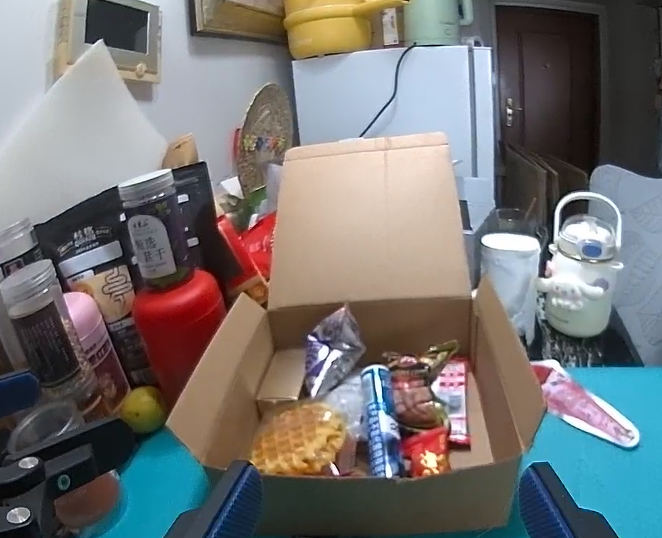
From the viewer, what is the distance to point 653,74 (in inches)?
87.50

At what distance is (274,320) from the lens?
0.497 metres

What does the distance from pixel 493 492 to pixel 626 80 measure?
3.616 m

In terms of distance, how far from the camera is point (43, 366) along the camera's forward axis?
0.337 meters

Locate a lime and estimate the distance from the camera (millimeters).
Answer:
(143, 409), 442 millimeters

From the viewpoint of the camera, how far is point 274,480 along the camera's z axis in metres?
0.269

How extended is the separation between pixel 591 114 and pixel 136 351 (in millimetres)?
3955

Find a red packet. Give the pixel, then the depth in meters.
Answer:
(586, 411), 0.370 meters

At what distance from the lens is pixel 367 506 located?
0.898 feet

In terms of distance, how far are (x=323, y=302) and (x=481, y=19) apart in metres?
3.719

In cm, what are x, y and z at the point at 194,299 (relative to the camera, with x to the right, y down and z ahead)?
(-13.8, 2.7, 42.7)

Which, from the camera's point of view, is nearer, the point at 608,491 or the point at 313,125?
the point at 608,491

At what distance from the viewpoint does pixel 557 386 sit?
40.9cm

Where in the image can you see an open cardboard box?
[394,504]

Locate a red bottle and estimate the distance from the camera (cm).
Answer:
(180, 319), 41.8 cm

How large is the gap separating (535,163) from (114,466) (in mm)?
1276

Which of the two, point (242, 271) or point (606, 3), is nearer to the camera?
point (242, 271)

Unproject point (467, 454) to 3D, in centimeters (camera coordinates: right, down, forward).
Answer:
(12.3, 16.8, 36.0)

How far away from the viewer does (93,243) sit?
47.8 cm

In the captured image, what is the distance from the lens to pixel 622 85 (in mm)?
2721

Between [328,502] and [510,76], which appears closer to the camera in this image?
[328,502]
